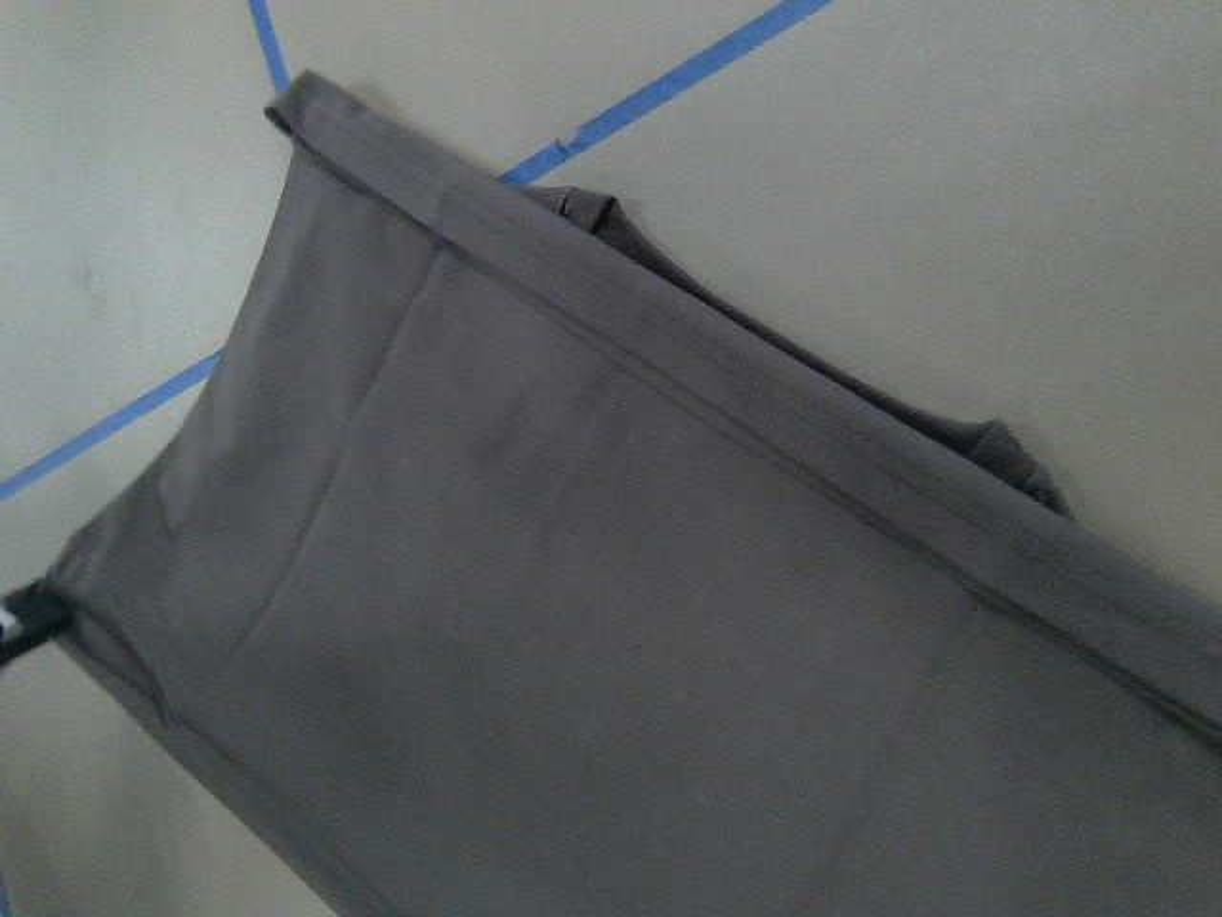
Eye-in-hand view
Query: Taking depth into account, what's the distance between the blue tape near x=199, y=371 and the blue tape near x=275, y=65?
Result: My estimate is 6 in.
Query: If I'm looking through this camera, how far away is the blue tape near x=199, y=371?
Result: Roughly 18 in.
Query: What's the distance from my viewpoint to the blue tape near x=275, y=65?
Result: It's 17 in away.
